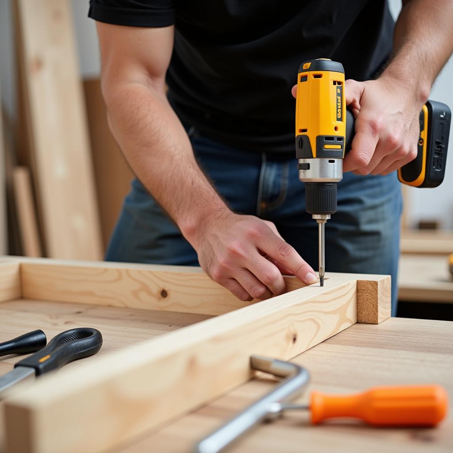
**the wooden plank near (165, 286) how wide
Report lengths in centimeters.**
My estimate is 6.6 centimeters.

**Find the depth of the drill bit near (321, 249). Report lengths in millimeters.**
Roughly 1205 millimeters from the viewpoint.

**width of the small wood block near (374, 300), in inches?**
That'd be about 2.0 inches.

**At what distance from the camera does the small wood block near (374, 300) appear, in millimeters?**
Estimated at 1227 millimeters.

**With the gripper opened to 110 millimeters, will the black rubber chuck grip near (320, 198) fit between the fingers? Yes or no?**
yes

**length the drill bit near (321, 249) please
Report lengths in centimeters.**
9.5 centimeters or so.

